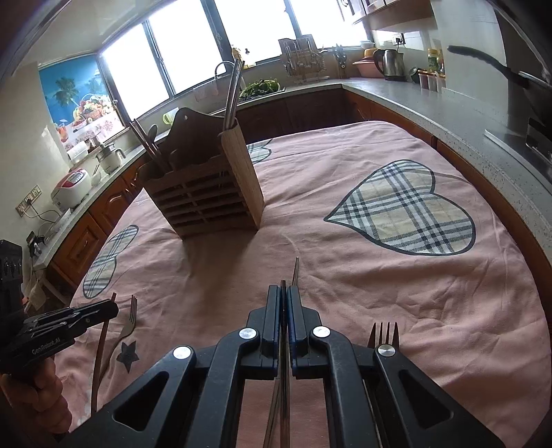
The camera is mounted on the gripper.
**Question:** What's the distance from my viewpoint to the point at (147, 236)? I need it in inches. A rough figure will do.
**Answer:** It's roughly 14 inches from the lens.

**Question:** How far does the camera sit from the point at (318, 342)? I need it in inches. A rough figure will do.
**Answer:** Looks like 3 inches.

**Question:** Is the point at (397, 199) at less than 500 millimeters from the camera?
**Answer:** yes

